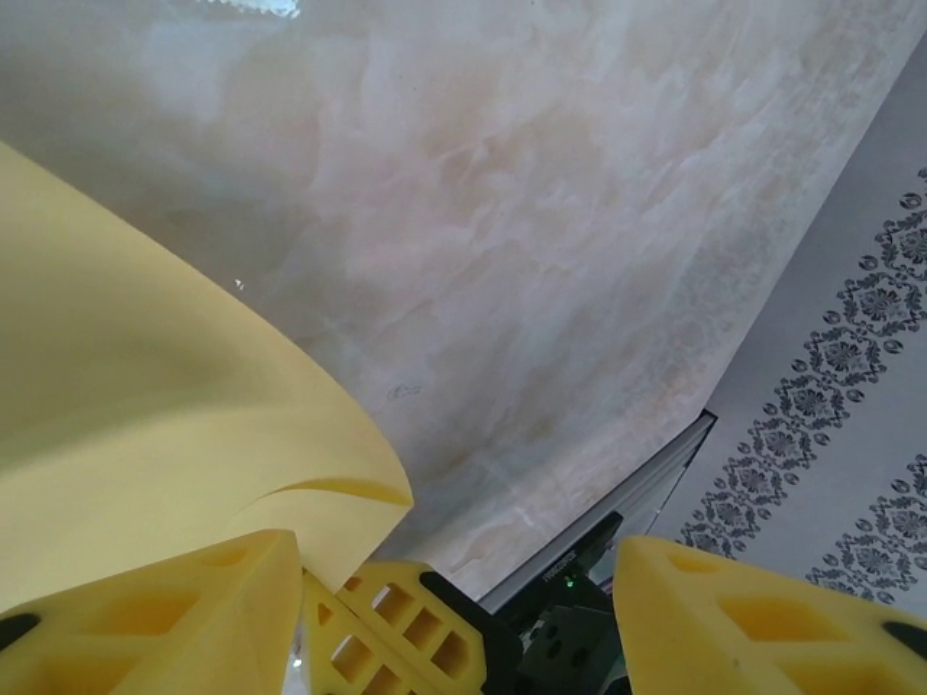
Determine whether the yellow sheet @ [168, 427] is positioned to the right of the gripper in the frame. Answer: no
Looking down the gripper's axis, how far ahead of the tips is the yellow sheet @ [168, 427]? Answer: 25 mm
